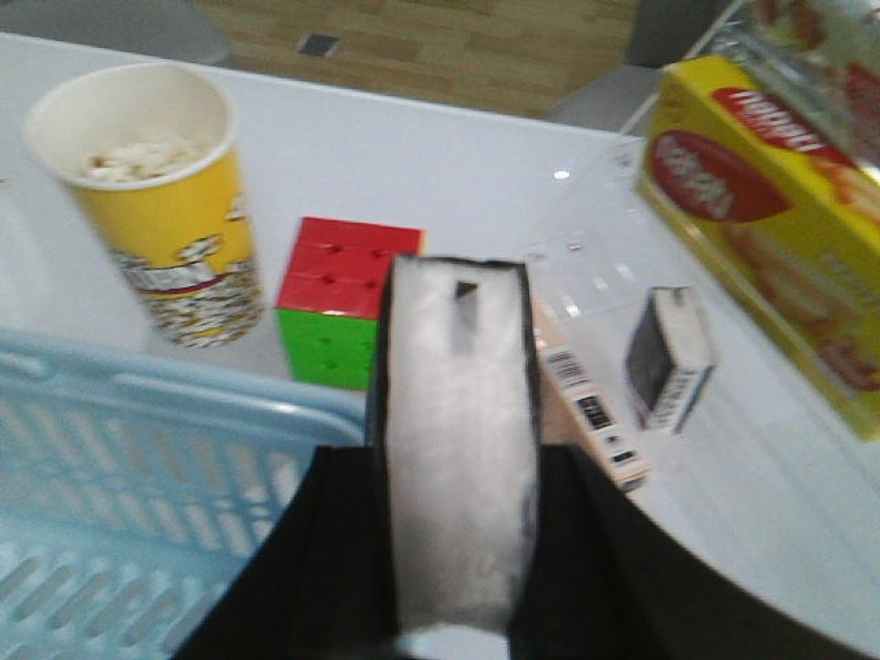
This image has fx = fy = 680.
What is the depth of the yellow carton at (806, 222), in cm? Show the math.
Actual span: about 8.6 cm
Endpoints: (731, 291), (860, 174)
Apparent span = sqrt((860 - 731)^2 + (291 - 174)^2) = 174 px
Depth = focal length * actual span / apparent span = 680 * 8.6 / 174 = 33.6 cm
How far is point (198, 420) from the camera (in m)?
0.289
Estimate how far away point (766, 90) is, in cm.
35.2
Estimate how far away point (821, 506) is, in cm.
46.1
